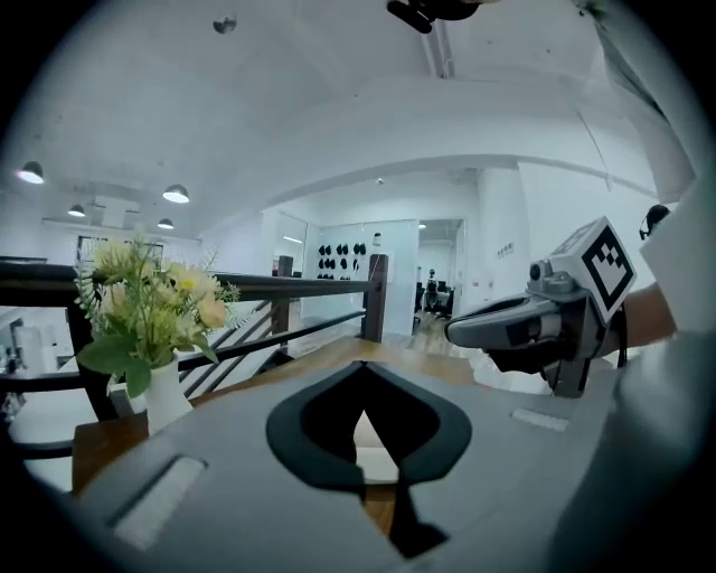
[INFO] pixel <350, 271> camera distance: 12.6 feet
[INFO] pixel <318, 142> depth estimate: 5.8 feet
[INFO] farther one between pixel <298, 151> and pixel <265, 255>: pixel <265, 255>
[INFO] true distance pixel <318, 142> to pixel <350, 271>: 8.6 feet
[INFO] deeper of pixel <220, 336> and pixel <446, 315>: pixel <446, 315>
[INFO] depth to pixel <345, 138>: 5.2 feet
